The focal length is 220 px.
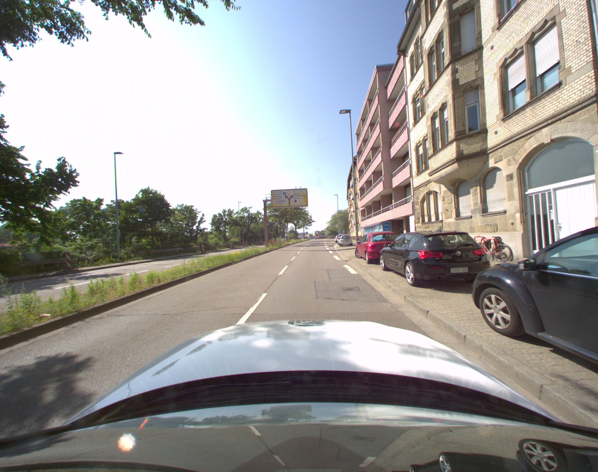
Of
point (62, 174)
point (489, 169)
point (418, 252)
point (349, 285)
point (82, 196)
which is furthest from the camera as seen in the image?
point (82, 196)

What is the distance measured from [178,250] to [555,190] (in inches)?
1354

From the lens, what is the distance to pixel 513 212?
8.15 meters

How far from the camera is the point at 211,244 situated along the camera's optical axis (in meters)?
39.5

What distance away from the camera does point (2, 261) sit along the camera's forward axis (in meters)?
13.3

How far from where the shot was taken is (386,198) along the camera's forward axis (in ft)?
83.4

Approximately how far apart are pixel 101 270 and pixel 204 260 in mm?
8458

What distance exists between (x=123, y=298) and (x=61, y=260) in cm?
1728

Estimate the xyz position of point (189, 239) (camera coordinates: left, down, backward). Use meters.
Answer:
(19.60, 0.82, -38.67)

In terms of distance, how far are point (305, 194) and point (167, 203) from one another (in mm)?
17356

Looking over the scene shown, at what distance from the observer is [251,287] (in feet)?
23.1

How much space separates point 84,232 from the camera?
75.6 feet

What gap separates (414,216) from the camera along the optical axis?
16770 millimetres

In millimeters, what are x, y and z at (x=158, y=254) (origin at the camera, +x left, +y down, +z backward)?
(16856, 2273, -26063)

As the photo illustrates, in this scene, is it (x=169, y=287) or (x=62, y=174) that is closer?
(x=169, y=287)

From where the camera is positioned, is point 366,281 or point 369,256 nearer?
point 366,281

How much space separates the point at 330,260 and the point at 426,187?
25.4 feet

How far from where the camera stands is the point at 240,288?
23.0ft

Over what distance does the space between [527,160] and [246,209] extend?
5797 centimetres

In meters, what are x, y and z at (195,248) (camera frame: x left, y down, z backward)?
(16.27, 2.10, -33.90)

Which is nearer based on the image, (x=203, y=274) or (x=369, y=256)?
(x=203, y=274)

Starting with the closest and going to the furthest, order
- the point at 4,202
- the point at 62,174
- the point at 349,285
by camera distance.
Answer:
the point at 349,285 < the point at 4,202 < the point at 62,174

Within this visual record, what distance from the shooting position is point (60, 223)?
713 inches
